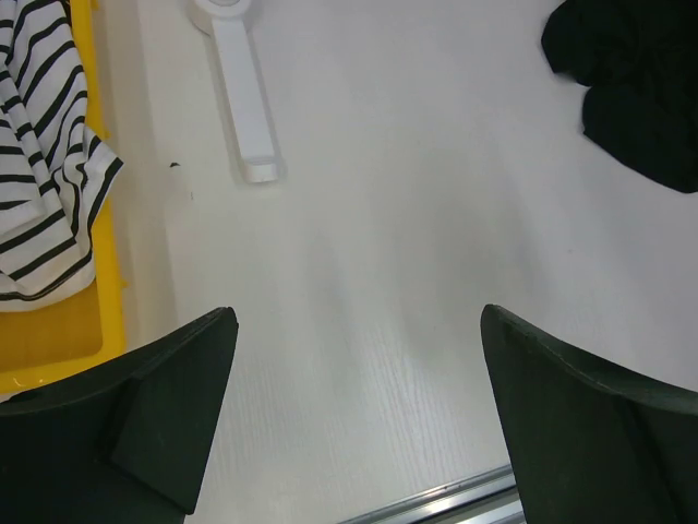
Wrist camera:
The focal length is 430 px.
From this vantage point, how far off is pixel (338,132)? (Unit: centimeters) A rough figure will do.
About 41 centimeters from the camera.
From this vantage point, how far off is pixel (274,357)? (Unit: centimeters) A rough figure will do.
About 34 centimeters from the camera.
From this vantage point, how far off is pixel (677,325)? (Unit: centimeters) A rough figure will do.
About 45 centimeters from the camera.
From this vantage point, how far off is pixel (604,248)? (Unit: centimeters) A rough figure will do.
About 45 centimeters from the camera.
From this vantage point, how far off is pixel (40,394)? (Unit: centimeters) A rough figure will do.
About 8 centimeters from the camera.
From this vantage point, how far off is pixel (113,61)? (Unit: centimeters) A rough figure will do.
About 37 centimeters from the camera.
